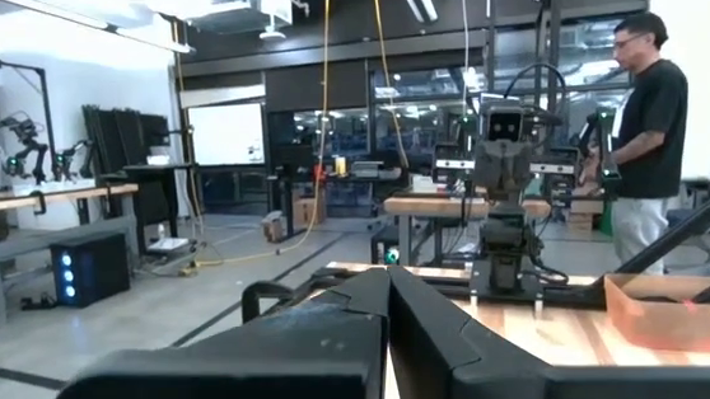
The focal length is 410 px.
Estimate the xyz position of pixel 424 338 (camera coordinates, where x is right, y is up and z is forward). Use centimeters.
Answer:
(1.1, -2.3, 6.8)

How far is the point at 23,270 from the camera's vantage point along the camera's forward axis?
3.03 m

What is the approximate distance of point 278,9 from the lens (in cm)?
447.1

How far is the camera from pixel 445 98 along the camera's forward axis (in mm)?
4564

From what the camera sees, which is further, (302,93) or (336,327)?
(302,93)

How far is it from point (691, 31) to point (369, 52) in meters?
2.83

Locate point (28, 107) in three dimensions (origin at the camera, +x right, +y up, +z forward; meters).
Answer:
(-3.025, 0.855, 3.731)

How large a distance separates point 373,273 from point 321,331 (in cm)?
4.0

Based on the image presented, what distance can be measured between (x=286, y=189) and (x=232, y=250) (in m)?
1.07

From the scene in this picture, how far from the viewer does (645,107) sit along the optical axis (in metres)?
1.95

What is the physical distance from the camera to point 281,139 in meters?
4.99

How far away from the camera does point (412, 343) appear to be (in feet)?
0.25

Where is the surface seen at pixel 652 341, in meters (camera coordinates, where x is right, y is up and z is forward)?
(0.417, -0.199, 0.576)

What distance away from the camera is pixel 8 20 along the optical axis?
3810 mm

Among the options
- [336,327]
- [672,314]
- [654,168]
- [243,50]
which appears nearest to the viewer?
[336,327]

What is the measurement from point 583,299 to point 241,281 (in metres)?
3.14

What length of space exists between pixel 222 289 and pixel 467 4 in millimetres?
3695

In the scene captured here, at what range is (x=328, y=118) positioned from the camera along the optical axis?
484.0 cm

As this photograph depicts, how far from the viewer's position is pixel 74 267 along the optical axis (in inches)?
115.55

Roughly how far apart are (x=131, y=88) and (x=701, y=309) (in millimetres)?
5340

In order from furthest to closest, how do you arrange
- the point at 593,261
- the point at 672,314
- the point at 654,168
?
the point at 593,261
the point at 654,168
the point at 672,314

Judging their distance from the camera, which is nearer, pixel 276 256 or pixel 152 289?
pixel 152 289

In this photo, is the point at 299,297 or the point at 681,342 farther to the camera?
the point at 299,297
